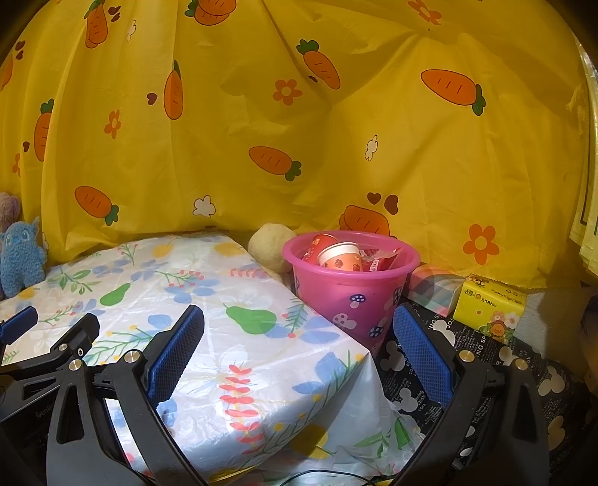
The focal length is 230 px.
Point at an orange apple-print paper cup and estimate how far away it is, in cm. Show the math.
Location: (343, 257)
Opposite edges: (318, 257), (360, 257)
Span in pixels = 360 − 318 = 42 px
Actual span ≈ 6.7 cm
Distance = focal length × actual span ÷ span in pixels = 230 × 6.7 ÷ 42 = 36.7 cm
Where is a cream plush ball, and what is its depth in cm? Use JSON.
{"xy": [266, 243], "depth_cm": 59.7}
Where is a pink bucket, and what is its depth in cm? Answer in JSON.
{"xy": [360, 303], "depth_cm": 32.1}
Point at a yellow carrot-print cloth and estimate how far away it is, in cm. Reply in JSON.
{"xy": [434, 125], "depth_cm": 38.6}
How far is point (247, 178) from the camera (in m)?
0.668
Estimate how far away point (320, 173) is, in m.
0.716
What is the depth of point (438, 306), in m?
0.398
